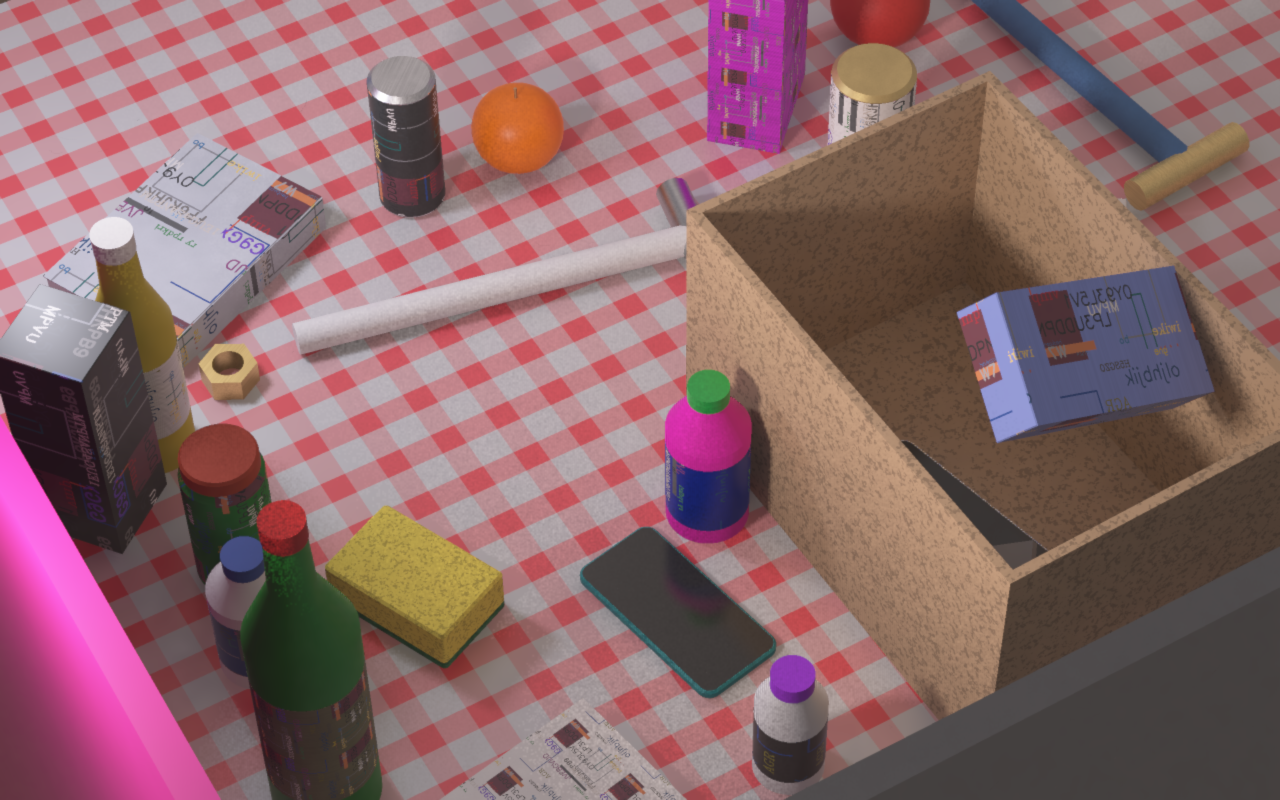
How far does the can located at (406, 136) lie from the point of view of this shot?
A. 1.17 m
B. 2.30 m
B. 2.30 m
Which of the spot at pixel (435, 613) or the spot at pixel (282, 56) is the shorter distance from the camera?
A. the spot at pixel (282, 56)
B. the spot at pixel (435, 613)
B. the spot at pixel (435, 613)
Give me the range from the camera to the bottle located at (307, 672).
A. 4.56 m
B. 1.87 m
C. 2.92 m
D. 1.20 m
B. 1.87 m
What is the depth value of the sponge located at (417, 586)?
A. 1.04 m
B. 2.10 m
C. 8.60 m
D. 4.25 m
B. 2.10 m
Would the spot at pixel (859, 310) be more than 1 m from the camera in this shot?
A. No
B. Yes
B. Yes
